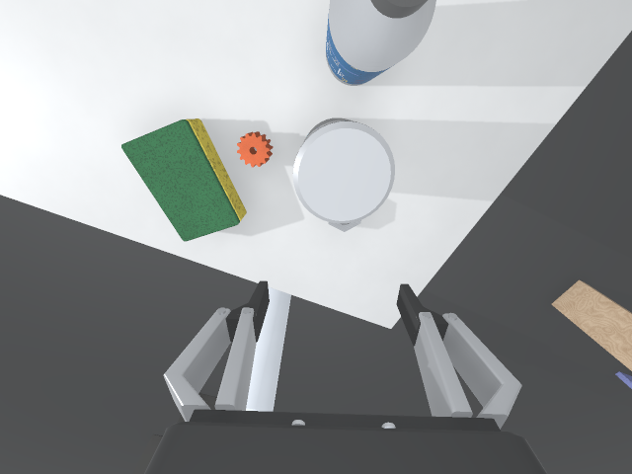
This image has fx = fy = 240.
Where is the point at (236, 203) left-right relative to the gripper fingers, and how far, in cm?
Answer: Left by 10.7 centimeters
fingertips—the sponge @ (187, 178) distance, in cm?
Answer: 19.2 centimeters
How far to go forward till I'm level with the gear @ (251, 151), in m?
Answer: 0.128 meters
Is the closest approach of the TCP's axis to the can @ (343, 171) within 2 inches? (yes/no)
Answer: No
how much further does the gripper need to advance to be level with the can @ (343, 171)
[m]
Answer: 0.035 meters
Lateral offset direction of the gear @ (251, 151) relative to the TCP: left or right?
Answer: Left
